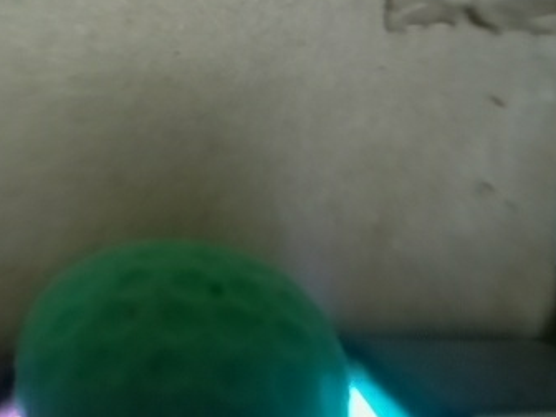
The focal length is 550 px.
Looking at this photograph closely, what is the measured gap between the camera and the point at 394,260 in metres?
0.068

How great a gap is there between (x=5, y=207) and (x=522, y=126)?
0.197 ft

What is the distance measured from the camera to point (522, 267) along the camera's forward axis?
71mm

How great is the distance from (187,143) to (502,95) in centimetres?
3.6

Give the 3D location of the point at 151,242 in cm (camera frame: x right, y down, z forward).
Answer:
(-1.4, 0.4, 6.1)

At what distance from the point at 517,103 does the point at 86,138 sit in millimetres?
49

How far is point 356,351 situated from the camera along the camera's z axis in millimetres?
65

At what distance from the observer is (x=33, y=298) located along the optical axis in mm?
59

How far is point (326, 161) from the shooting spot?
6.4 cm

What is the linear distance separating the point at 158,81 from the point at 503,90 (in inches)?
1.55

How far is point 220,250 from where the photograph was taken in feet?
0.206

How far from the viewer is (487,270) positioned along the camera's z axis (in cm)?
7.0

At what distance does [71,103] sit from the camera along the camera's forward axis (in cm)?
5.7

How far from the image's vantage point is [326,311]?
0.067 metres

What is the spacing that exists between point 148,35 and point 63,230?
24 mm

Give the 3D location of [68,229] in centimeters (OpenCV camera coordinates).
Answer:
(-2.3, 0.2, 5.9)

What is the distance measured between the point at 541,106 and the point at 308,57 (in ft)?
0.092

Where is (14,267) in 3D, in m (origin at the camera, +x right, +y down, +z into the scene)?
(-0.030, 0.007, 0.058)
